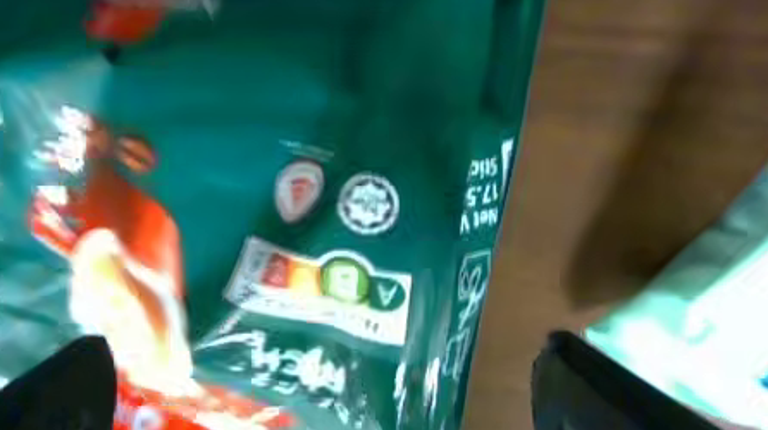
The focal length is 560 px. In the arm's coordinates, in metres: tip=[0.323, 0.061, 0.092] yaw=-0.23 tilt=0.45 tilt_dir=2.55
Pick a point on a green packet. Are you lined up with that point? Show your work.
Green packet: pixel (205, 116)
Going straight down, the gripper lands at: (387, 287)
Error right in the image ≈ -0.051 m
Error up in the image ≈ 0.031 m
Image right, in the arm's axes = (cos(yaw), sin(yaw)) = (cos(-0.23), sin(-0.23)) = (0.974, -0.228)
Image up, in the arm's axes = (-sin(yaw), cos(yaw)) = (0.228, 0.974)
Move = error right · image right + error up · image up = -0.051 · (0.974, -0.228) + 0.031 · (0.228, 0.974) = (-0.043, 0.042) m
Target = tip + move = (0.323, 0.061) + (-0.043, 0.042) = (0.280, 0.103) m
Distance to move = √((-0.043)² + 0.042²) = 0.060 m
Lined up (within 0.02 m)? 0.060 ≥ 0.02, so no
